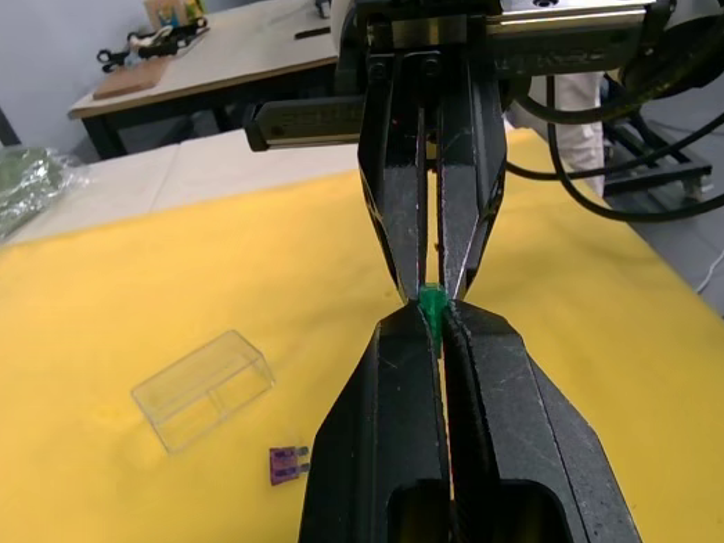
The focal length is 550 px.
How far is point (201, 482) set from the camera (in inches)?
10.04

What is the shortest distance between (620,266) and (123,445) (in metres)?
0.288

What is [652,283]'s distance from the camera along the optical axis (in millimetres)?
291

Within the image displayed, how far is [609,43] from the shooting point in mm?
140

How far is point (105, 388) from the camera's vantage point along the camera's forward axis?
328 mm

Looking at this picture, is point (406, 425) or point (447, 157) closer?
point (406, 425)

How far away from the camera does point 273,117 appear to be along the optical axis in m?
0.165

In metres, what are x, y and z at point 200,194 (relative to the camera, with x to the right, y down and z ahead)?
(-0.169, -0.080, 0.579)

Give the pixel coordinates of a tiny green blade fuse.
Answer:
(433, 313)

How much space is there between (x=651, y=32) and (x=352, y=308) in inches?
8.78

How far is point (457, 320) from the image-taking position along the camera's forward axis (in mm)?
87

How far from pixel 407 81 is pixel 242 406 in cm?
19.9

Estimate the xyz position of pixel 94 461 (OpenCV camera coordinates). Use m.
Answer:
(-0.137, 0.098, 0.282)

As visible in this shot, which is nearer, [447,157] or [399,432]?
[399,432]

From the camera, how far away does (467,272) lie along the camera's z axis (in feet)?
0.358

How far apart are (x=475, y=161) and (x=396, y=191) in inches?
0.75

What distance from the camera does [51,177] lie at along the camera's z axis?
647 millimetres

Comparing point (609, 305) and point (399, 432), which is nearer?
point (399, 432)

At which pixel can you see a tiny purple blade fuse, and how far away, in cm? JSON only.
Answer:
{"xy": [287, 464], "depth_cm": 24.7}

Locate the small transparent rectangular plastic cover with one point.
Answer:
(204, 388)
